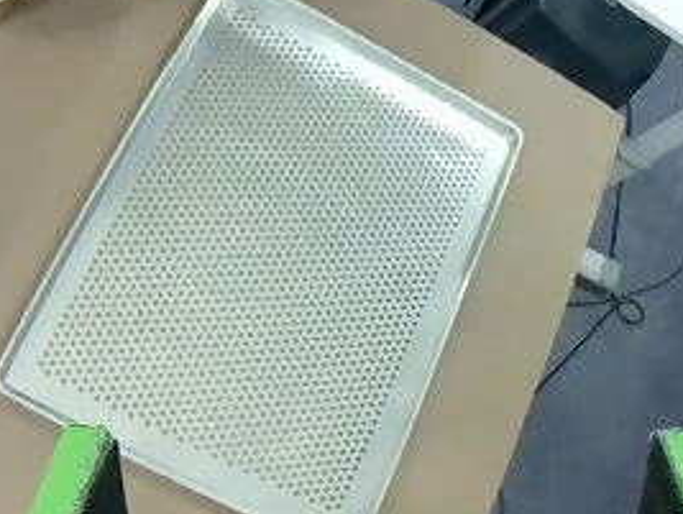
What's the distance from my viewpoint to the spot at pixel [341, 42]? about 31.4in
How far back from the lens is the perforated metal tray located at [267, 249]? about 29.2in
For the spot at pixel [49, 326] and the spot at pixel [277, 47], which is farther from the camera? the spot at pixel [277, 47]
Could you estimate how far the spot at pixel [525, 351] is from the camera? about 31.2in
